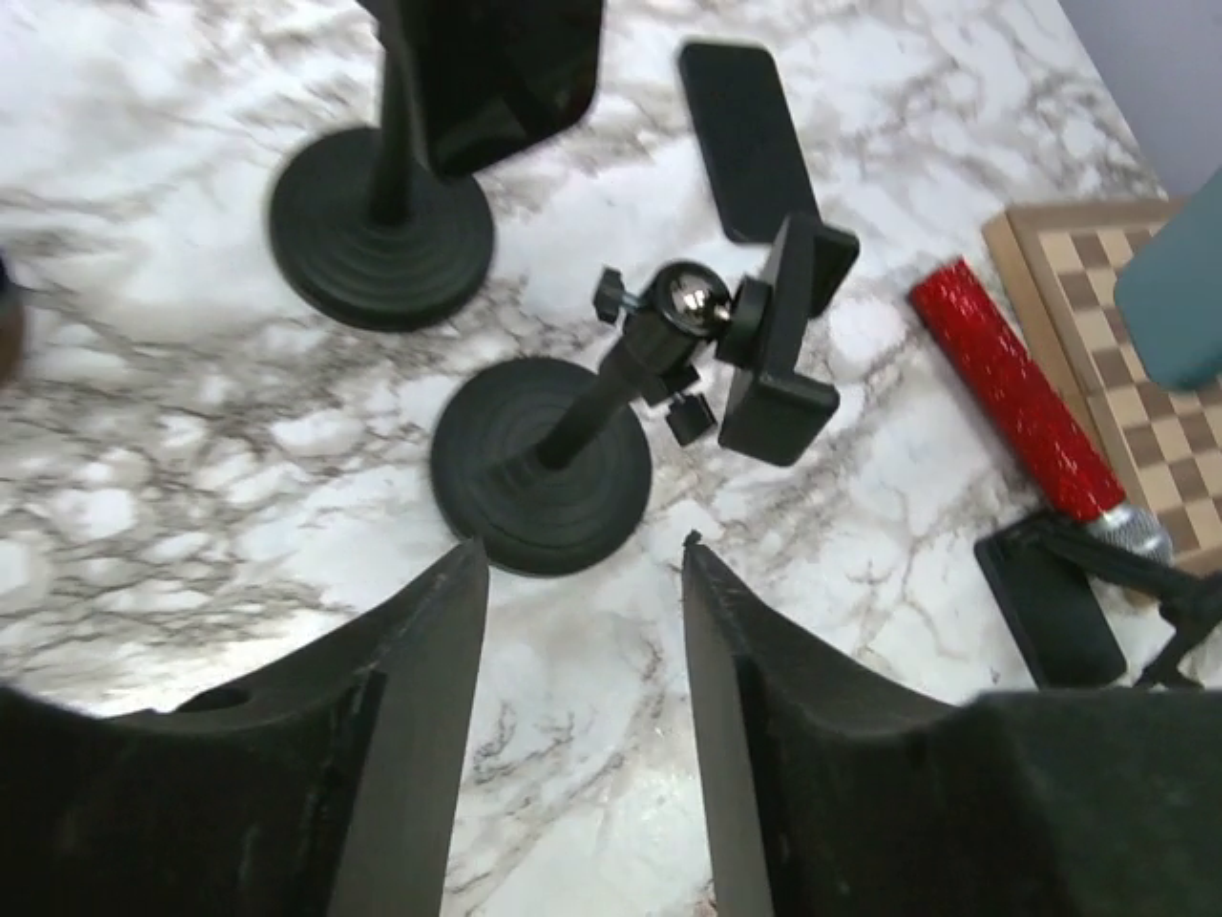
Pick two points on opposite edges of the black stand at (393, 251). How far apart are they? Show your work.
Physical size ≈ 10.9 cm
Edges: (323, 138), (437, 321)
Size in the image = √((437 - 323)² + (321 - 138)²) = 216 px
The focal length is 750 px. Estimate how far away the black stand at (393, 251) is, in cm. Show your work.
Distance = focal length × physical size / size in the image = 750 × 10.9 / 216 = 37.8 cm
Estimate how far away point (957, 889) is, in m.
0.040
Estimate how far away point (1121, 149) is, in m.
0.638
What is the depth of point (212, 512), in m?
0.322
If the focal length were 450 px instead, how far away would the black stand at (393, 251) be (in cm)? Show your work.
Distance = focal length × physical size / size in the image = 450 × 10.9 / 216 = 22.7 cm
